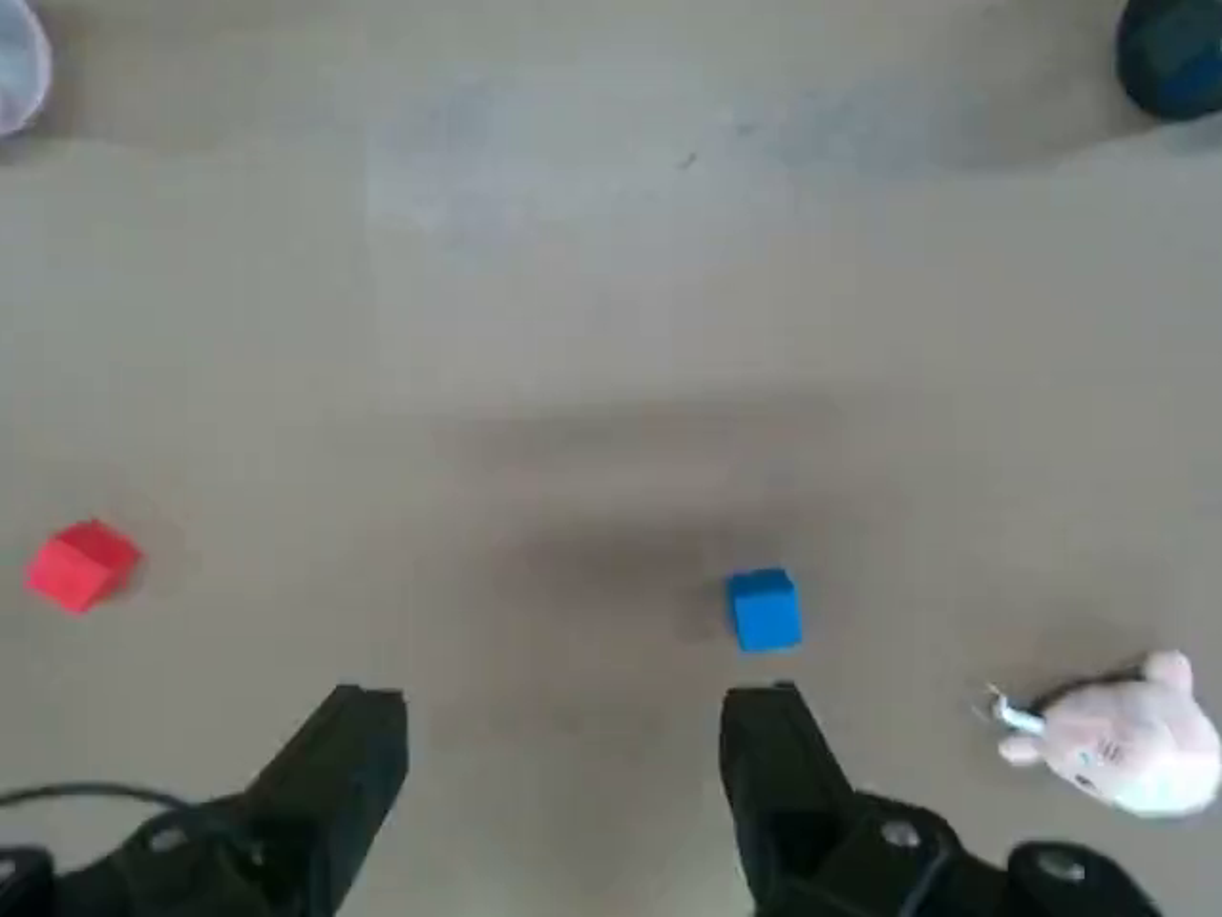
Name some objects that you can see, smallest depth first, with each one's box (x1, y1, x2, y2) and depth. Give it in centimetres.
1. red cube: [27, 520, 141, 615]; 41.0 cm
2. pink plush toy keychain: [987, 651, 1222, 818]; 41.8 cm
3. blue cube: [727, 567, 802, 653]; 42.1 cm

